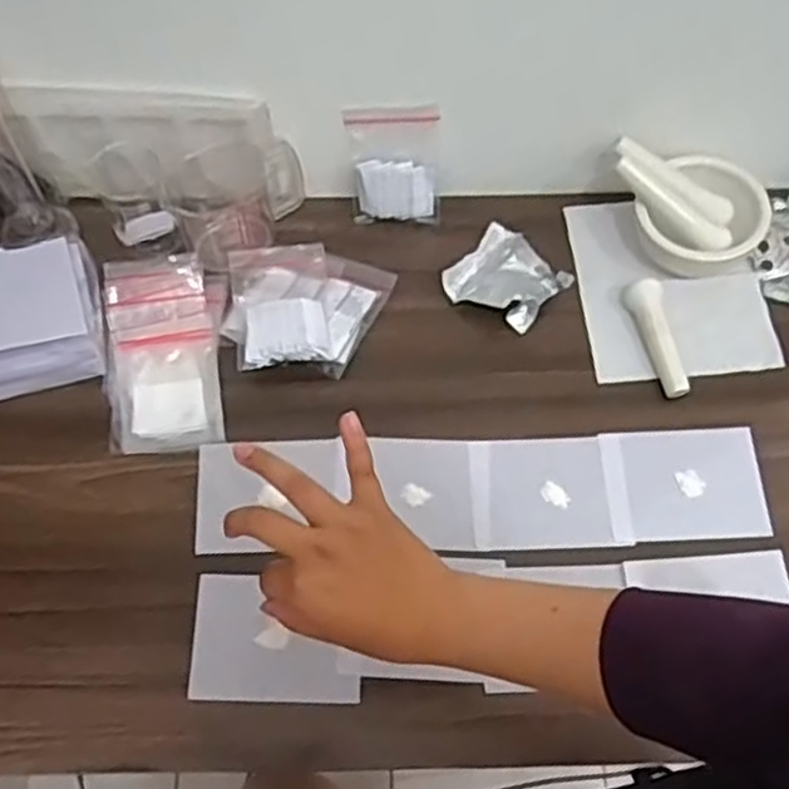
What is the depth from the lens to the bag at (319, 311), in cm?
65.8
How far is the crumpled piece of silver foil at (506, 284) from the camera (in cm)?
67.3
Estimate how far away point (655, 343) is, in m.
0.64
